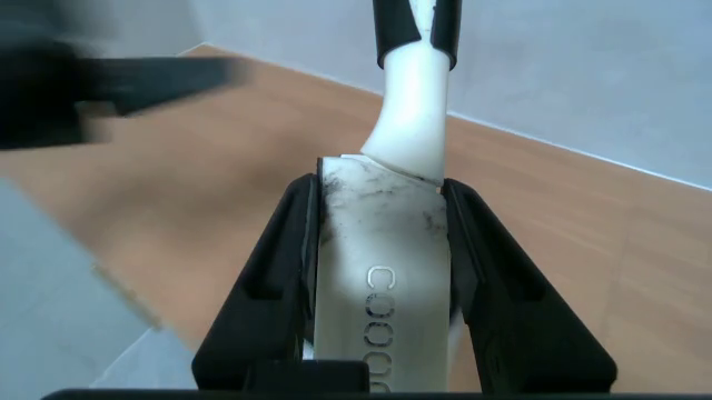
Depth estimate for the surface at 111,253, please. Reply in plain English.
It's about 55.7 centimeters away.
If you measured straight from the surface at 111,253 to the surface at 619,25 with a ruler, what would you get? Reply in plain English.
Roughly 77.8 centimeters.
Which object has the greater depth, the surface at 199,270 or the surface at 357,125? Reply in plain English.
The surface at 357,125 is further away.
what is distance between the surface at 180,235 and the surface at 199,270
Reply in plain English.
Close to 8.7 centimeters.
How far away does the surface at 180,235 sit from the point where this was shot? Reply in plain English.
Its depth is about 57.0 centimeters.
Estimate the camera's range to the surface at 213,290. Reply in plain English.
I'd say 49.0 centimeters.
